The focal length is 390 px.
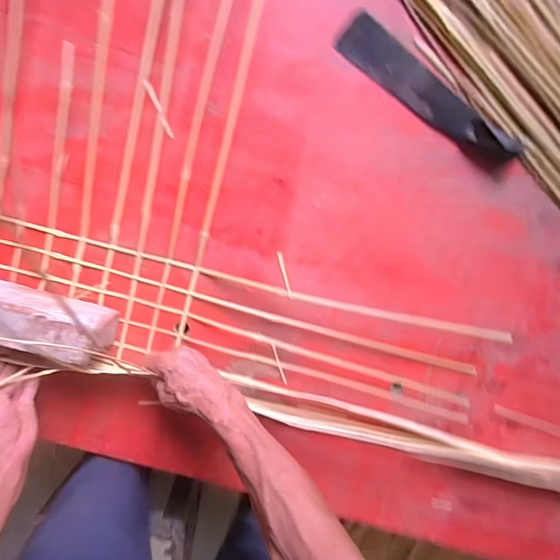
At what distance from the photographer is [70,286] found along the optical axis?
53.0 cm

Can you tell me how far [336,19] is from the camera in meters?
0.515

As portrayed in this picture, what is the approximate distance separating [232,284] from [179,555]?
1.986 ft

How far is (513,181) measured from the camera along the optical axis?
0.555 metres

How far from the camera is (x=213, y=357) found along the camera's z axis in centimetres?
56.4

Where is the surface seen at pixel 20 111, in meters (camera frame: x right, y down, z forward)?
(-0.343, -0.222, 0.487)

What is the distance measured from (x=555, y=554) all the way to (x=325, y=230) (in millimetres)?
611

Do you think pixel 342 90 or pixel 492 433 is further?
pixel 492 433

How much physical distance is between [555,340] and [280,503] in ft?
1.551

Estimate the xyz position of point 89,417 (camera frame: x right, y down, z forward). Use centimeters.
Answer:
(-29.8, 21.5, 56.7)

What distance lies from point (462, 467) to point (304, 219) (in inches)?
16.94

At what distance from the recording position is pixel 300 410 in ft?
1.901

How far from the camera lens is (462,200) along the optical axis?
1.818 feet

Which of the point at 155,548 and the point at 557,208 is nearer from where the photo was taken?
the point at 557,208

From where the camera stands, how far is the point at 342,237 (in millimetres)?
560

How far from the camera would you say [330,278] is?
0.567 meters

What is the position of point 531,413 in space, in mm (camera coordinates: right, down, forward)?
(370, 200, 604)

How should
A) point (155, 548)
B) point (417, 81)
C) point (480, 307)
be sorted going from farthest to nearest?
point (155, 548), point (480, 307), point (417, 81)

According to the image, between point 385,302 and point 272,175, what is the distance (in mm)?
243

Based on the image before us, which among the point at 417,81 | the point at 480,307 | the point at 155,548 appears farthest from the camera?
the point at 155,548

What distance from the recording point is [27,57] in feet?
1.558

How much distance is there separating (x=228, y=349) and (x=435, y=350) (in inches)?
11.86
